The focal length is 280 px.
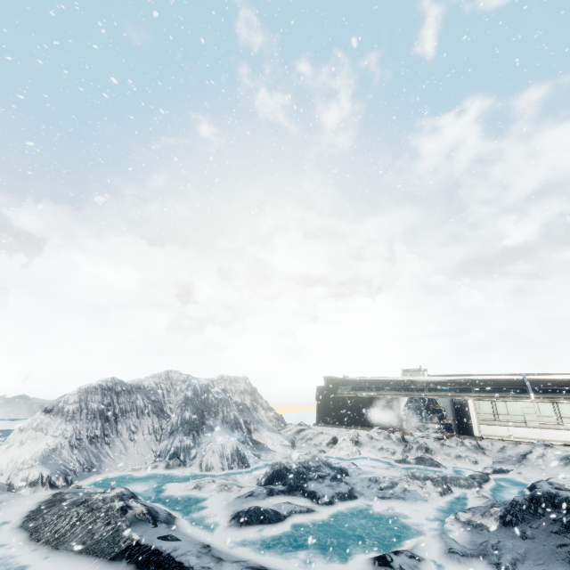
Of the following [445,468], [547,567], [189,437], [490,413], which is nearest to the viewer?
[547,567]

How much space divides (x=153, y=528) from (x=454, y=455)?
18564 millimetres

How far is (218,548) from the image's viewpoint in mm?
8664

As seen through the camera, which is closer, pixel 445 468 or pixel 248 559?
pixel 248 559

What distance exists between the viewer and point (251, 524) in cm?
1005

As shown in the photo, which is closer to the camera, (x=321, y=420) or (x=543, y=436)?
(x=543, y=436)

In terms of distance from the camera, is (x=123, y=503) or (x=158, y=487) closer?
(x=123, y=503)

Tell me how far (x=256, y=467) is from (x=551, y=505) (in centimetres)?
1408

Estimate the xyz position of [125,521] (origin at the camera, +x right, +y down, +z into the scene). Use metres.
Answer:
(-5.29, 7.83, 9.44)

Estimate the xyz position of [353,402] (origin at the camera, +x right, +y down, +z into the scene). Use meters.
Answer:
(6.72, 11.54, 28.09)

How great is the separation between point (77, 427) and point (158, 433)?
16.8ft

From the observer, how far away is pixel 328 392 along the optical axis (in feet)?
99.7

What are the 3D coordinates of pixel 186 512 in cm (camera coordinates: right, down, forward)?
(-402, 930, 1165)

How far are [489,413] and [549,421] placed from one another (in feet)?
11.2

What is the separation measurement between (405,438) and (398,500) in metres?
11.2

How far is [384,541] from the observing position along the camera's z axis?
966 cm

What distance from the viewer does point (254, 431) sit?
77.4 feet

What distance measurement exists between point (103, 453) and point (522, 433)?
28.4 m

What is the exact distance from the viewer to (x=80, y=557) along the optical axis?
814 cm

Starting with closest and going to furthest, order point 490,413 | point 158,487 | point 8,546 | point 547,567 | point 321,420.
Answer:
point 547,567
point 8,546
point 158,487
point 490,413
point 321,420

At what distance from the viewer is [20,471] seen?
536 inches

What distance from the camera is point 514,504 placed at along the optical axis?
31.9 feet

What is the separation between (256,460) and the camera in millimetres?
18516
